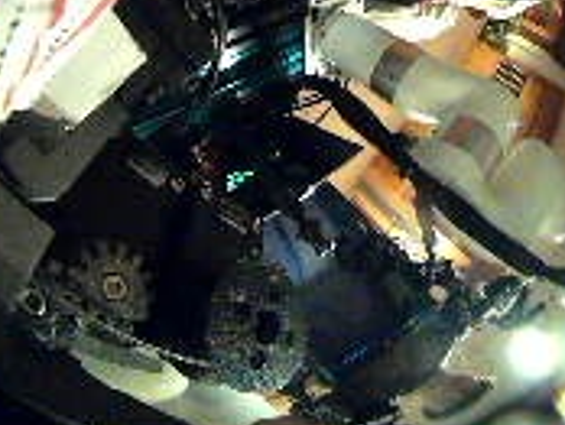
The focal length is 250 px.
what depth is the point at (414, 11) at
Report lengths in mm. 532
Based on this photo, what's the distance between the point at (414, 11) and the point at (384, 85)? Report lengths in mm. 544
Guess how far the point at (459, 108) is from the lens. Report lengths in mm. 244
I'm wondering how far the point at (303, 72) is from the point at (316, 37). Report lengths in mm. 80
What distance separates the point at (264, 60) from the camera? Report lengths in mm. 316
Can you estimate how far the point at (465, 147) is from the point at (459, 108)? Report lengths in mm. 55
Could you estimate how far the point at (303, 72) is from the camera? Report lengths in mm. 388
Is the separation between the point at (465, 147) and the camera under 100 mm? Reply YES or NO. NO
